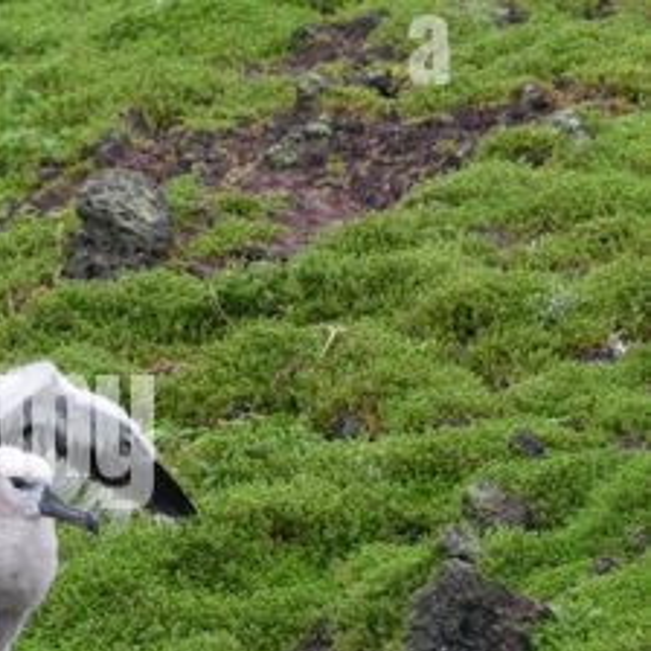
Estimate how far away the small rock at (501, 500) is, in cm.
1465.6
